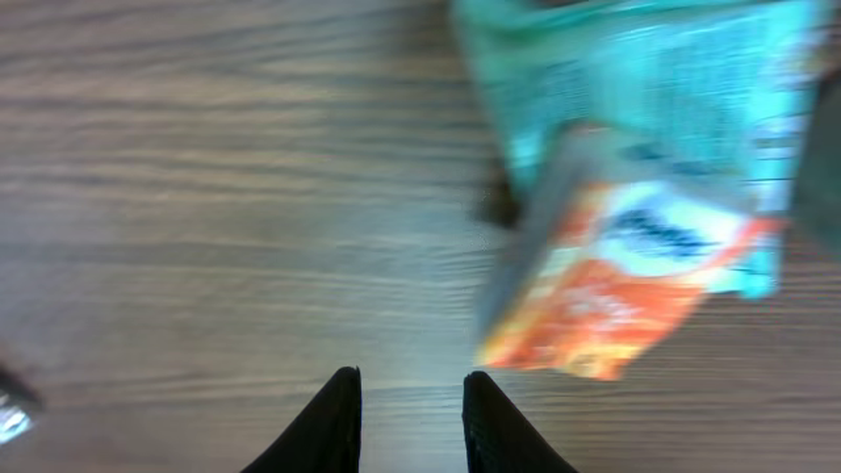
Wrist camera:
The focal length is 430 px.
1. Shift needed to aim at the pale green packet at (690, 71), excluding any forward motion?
right: 62 mm / up: 65 mm
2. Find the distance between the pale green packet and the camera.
about 96 mm
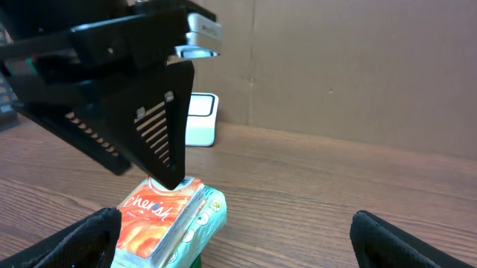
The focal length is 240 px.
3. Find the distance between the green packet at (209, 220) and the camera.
about 199 mm
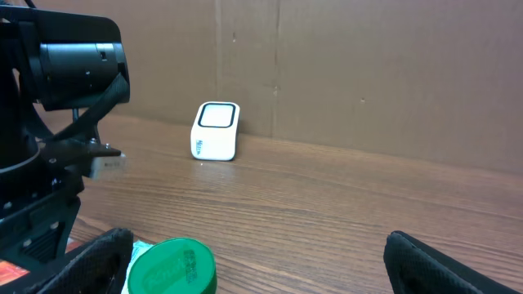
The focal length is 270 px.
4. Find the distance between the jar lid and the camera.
about 207 mm
